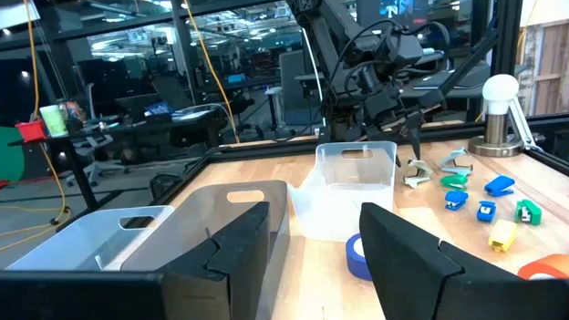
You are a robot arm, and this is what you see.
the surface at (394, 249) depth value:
3.0 inches.
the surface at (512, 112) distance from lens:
24.2 inches.
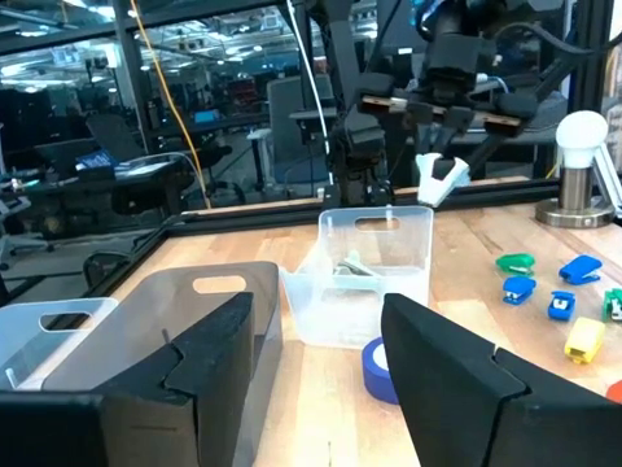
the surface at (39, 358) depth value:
16.2 inches.
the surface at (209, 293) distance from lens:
18.5 inches.
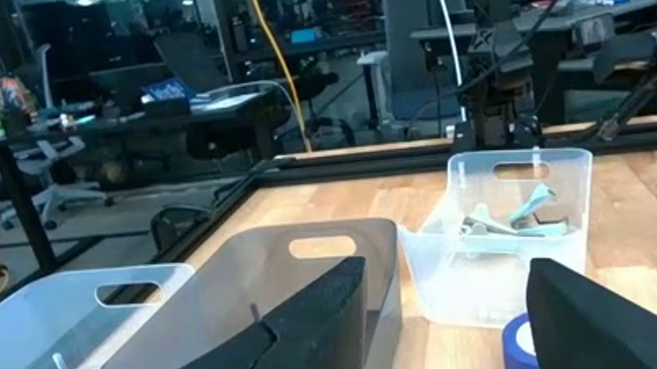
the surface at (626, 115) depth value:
26.5 inches.
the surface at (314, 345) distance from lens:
2.8 inches.
